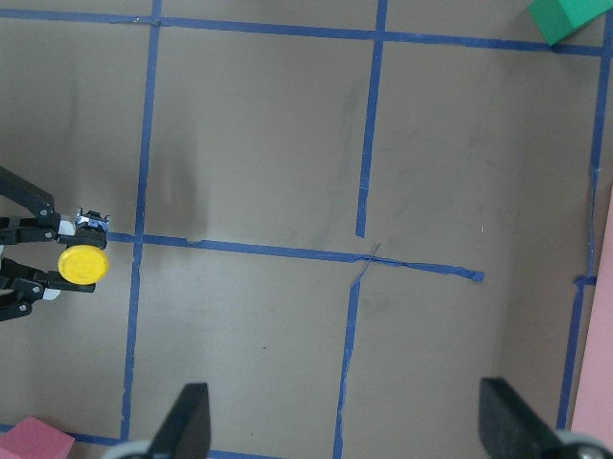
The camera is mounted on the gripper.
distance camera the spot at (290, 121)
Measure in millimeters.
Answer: 478 mm.
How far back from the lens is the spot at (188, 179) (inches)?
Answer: 19.2 in.
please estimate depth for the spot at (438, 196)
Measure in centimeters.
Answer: 47.5 cm.
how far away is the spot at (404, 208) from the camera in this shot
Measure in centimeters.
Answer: 47.7 cm.
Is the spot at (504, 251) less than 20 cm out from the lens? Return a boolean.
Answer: False
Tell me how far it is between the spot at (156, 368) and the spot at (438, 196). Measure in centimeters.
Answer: 36.4 cm.
